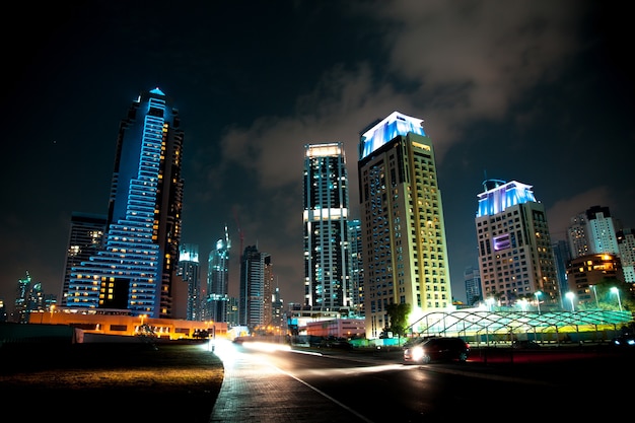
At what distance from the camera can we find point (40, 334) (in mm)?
62062

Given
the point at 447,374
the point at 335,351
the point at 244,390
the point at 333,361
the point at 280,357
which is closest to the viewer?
the point at 244,390

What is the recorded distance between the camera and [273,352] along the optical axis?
55094mm

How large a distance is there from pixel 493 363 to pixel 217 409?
20.6 metres

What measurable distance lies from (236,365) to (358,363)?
9100mm

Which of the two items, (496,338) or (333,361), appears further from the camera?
(496,338)

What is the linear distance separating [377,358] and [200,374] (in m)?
20.3

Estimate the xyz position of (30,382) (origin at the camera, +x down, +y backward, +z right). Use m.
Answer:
(7.68, -18.84, -12.84)

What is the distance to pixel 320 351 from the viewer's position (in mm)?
55094

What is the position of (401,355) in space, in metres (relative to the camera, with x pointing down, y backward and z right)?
(14.98, -43.75, 8.70)

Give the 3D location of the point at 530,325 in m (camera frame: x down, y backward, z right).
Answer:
(18.94, -70.12, 35.43)

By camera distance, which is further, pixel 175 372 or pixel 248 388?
pixel 175 372

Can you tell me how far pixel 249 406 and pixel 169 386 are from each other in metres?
6.24

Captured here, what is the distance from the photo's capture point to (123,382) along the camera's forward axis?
62.8 ft

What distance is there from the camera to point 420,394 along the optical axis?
1458 centimetres

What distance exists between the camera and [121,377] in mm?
21656

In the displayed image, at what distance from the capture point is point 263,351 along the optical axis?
5875 cm

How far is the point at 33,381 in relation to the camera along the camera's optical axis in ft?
63.3

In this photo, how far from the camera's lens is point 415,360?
29.4 meters

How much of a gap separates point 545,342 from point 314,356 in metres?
39.9

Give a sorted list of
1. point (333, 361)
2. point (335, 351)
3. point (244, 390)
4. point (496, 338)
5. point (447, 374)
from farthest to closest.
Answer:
point (496, 338)
point (335, 351)
point (333, 361)
point (447, 374)
point (244, 390)

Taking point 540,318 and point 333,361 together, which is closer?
point 333,361

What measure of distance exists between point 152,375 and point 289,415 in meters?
14.3
